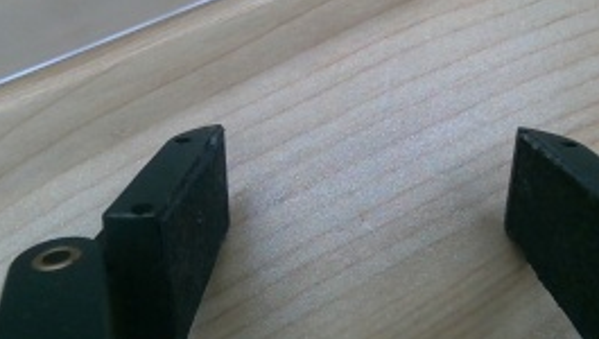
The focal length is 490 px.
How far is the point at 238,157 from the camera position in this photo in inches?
6.53

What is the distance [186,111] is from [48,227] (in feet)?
0.185

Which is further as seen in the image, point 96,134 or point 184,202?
point 96,134

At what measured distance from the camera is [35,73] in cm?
18.1

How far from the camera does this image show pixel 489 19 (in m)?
0.187

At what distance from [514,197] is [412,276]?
3.9 centimetres

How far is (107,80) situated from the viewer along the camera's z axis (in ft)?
0.580

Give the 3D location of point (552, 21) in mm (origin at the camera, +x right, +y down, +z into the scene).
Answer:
(100, -59, 186)

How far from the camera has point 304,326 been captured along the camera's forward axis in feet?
0.474

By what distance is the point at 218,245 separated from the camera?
11.2 cm

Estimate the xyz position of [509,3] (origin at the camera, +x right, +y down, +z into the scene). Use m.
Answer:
(0.086, -0.068, 0.191)

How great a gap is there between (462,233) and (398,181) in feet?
0.084

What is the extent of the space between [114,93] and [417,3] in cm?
12.1

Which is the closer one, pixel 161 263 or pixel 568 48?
pixel 161 263

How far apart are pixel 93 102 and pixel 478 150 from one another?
0.442ft

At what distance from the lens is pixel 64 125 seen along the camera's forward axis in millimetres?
171

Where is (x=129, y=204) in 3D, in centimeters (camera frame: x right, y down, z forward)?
(-2.5, 0.5, 7.6)

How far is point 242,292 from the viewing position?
14.0cm

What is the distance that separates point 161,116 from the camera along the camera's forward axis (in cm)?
17.4

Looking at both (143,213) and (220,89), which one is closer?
(143,213)
